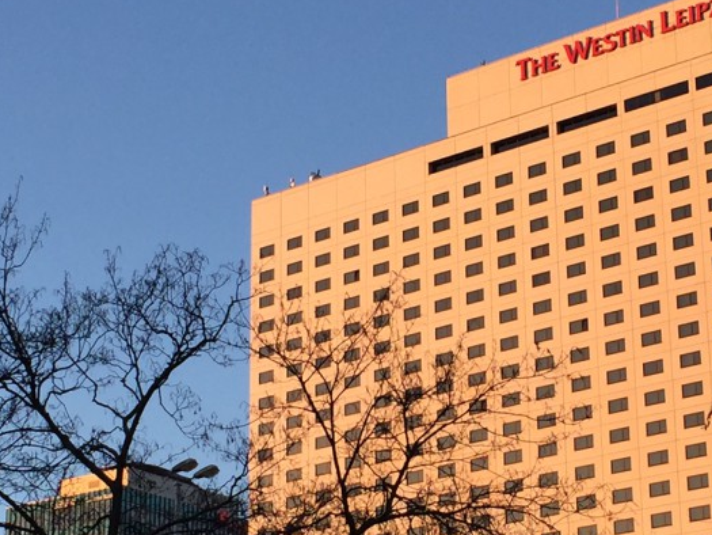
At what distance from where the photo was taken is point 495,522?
23.6 metres

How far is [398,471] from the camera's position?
2374 cm

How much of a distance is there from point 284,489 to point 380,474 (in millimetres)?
1536

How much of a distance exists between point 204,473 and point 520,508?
458 centimetres

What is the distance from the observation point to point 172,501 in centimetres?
2319

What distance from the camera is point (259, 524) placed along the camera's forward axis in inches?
901

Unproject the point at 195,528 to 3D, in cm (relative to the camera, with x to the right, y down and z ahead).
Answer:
(-226, 368, 2258)

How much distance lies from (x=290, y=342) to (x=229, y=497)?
3559 mm

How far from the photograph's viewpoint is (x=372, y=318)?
25.0 metres

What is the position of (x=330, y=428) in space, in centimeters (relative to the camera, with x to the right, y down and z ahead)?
(-40, 250, 2491)

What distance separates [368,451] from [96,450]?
4.46 metres

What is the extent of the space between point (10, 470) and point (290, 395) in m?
4.83

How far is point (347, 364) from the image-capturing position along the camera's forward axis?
2541cm

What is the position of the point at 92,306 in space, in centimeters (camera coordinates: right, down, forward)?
(-383, 57, 2357)

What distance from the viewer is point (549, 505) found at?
23.3 meters

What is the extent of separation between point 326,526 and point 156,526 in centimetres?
244

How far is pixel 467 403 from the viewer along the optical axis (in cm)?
2363

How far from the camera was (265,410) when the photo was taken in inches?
1023
